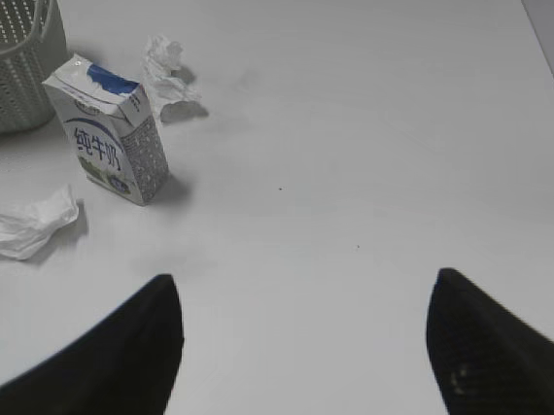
Input: am i left of the basket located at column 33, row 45
Output: No
Input: How far ahead of your fingertips is the basket, counting only the way the gripper faces? Roughly is fine. Tell me briefly.
Output: Around 32 cm to go.
Input: in the cam frame, jaws up or down toward the basket
Tell me briefly.
Output: The answer is up.
